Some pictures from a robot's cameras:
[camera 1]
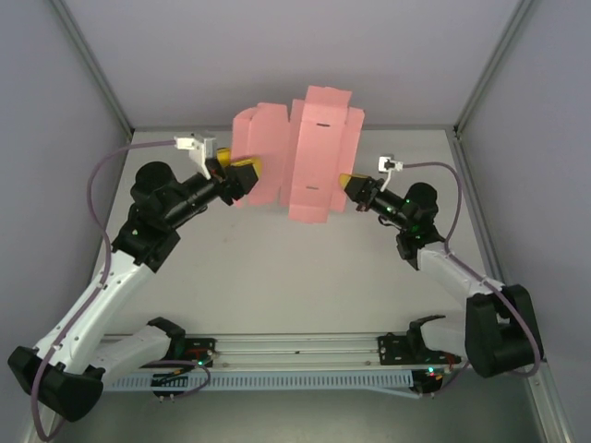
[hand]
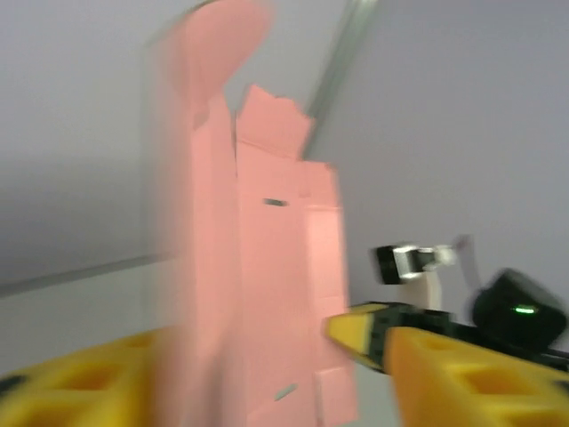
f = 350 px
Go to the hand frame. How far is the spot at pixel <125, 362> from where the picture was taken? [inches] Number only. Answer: 3
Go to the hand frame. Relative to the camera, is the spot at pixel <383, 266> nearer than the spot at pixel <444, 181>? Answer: yes
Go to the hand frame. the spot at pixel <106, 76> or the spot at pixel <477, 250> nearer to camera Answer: spot at pixel <106, 76>
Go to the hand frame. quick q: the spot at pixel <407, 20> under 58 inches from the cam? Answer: yes
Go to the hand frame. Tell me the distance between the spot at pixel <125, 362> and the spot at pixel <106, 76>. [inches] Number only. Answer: 20
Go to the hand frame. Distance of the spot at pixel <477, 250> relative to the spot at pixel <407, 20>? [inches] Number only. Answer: 18
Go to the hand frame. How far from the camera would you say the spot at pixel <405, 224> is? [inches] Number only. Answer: 29
